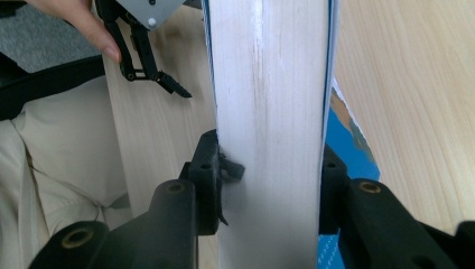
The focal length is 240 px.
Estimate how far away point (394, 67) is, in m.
0.30
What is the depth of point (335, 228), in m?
0.08
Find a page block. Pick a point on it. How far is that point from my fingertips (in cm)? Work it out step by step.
Where the fingertips would meet: pixel (256, 148), depth ≈ 11.2 cm
Page block: pixel (269, 84), depth ≈ 7.3 cm
Forward = object depth - fingertip depth = 7.3 - 11.2 = -3.9 cm
Right of the fingertips ≈ 0.1 cm
Down from the fingertips ≈ -2.1 cm
Straight-line distance = √(forward² + right² + down²) = √((-3.9)² + 0.1² + (-2.1)²) = 4.4 cm
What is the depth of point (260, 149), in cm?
7.9
